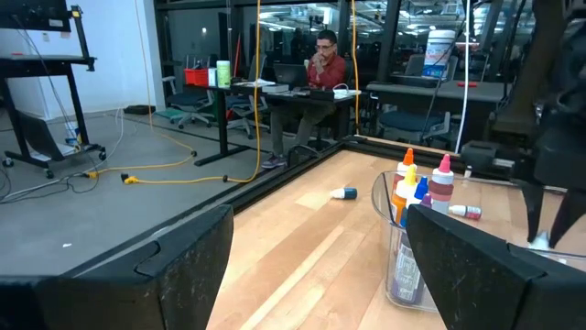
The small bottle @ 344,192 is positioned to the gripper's right.
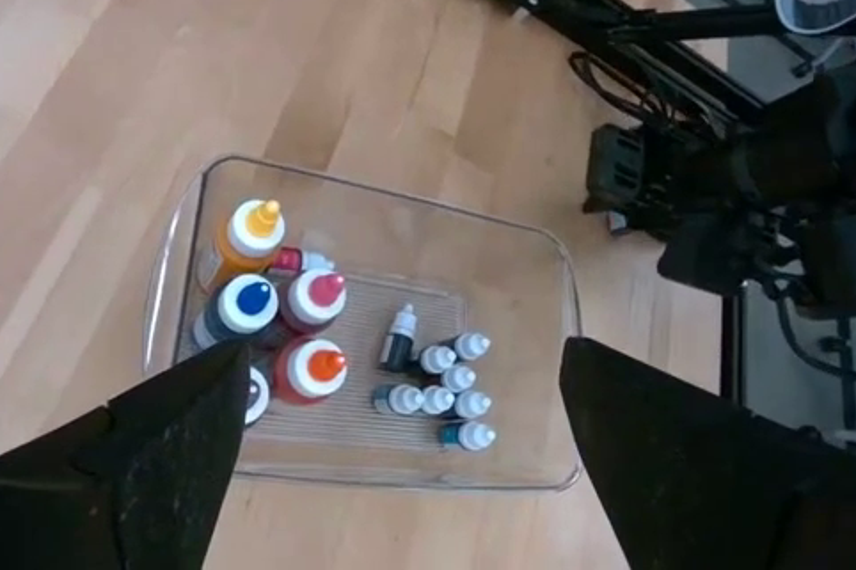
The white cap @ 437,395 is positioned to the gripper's right.
